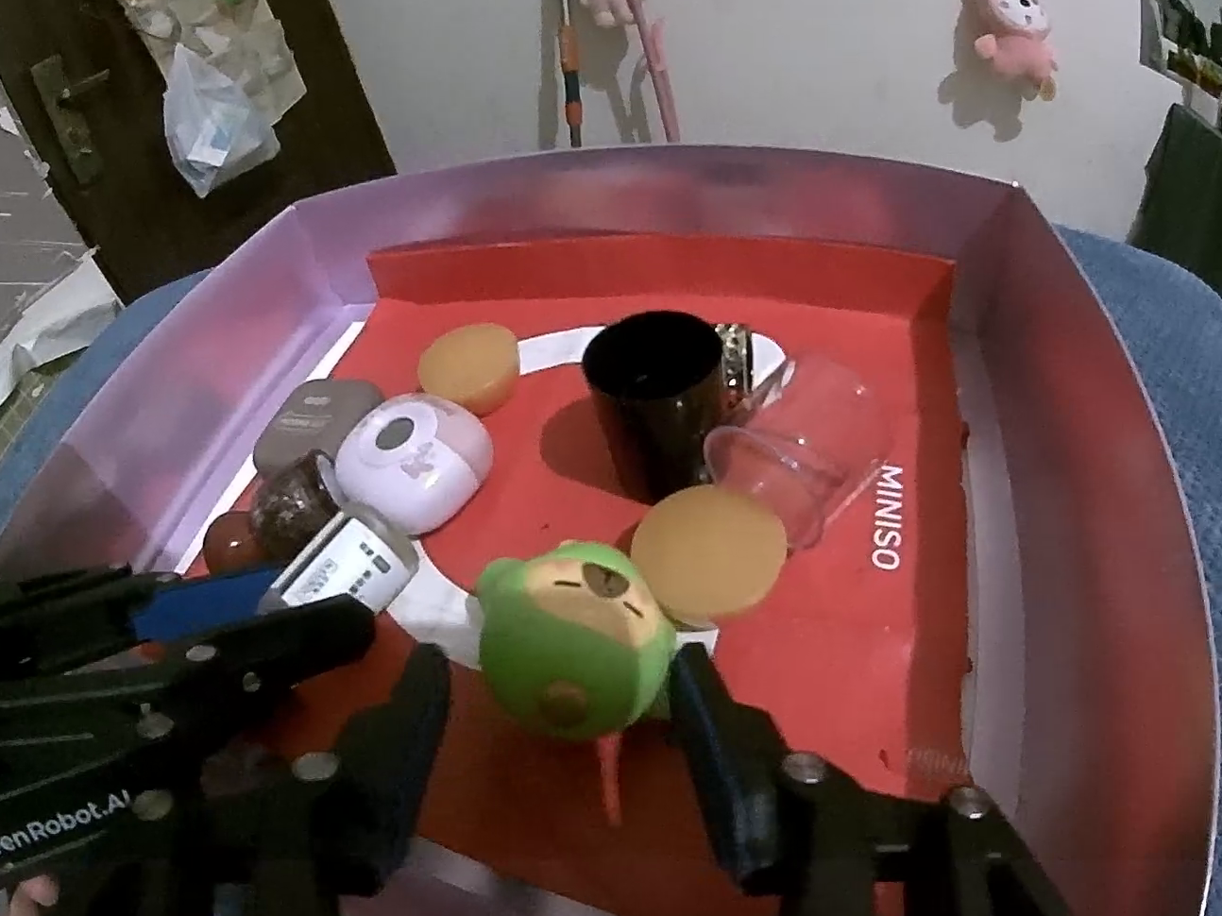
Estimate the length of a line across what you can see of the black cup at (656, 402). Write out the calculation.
True size ≈ 3.1 cm
Edge pixels: (605, 420), (723, 379)
Apparent size = √((723 − 605)² + (420 − 379)²) = 125 px
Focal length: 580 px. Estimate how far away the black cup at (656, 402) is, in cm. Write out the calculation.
Depth = focal length × true size ÷ apparent size = 580 × 3.1 ÷ 125 = 14.4 cm
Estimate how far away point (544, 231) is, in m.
0.21
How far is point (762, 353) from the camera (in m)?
0.19
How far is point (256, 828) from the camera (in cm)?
6.5
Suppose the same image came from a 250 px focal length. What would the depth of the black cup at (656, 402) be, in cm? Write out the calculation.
Depth = focal length × true size ÷ apparent size = 250 × 3.1 ÷ 125 = 6.2 cm
